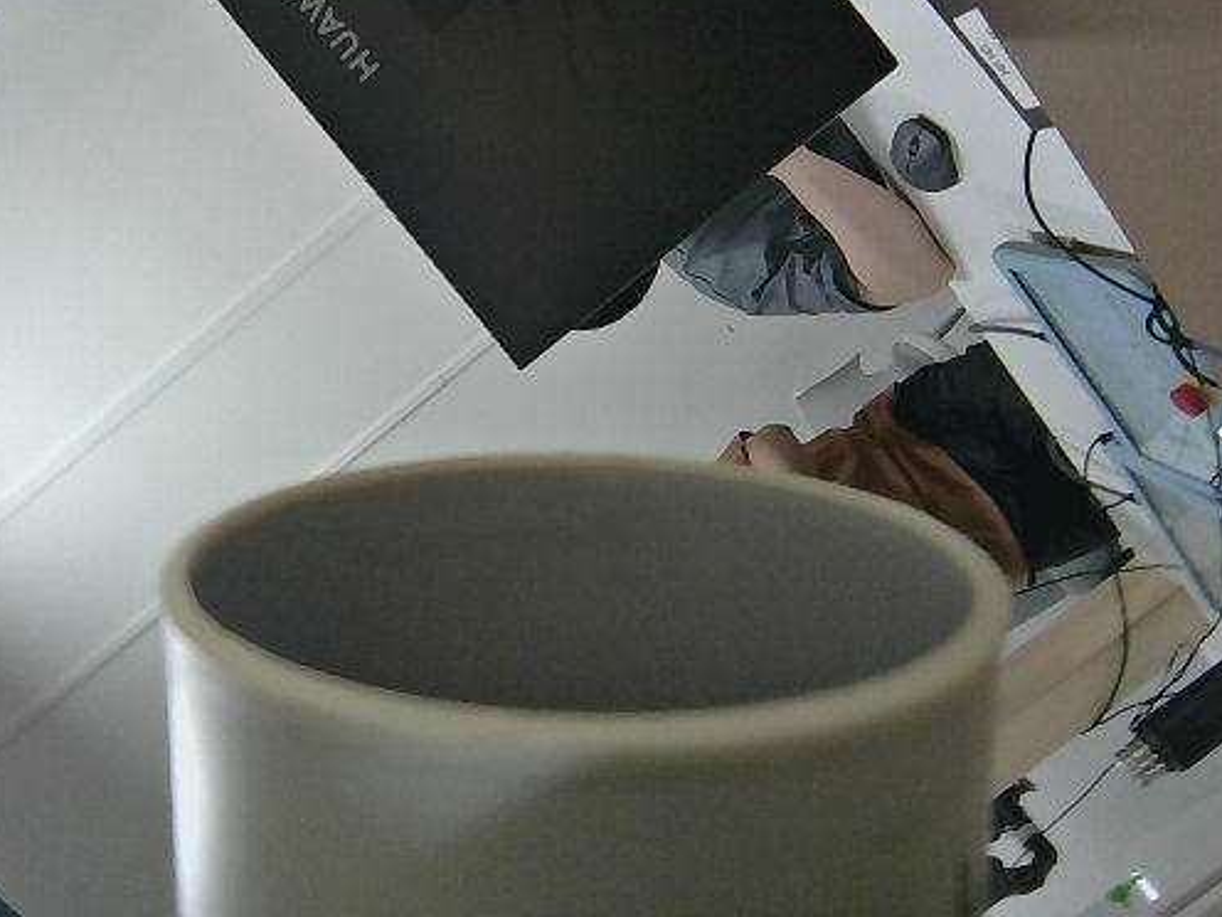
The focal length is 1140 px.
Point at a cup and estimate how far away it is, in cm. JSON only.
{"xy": [498, 684], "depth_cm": 15.3}
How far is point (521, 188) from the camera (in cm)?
80.1
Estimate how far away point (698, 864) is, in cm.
8.5
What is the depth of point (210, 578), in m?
0.12
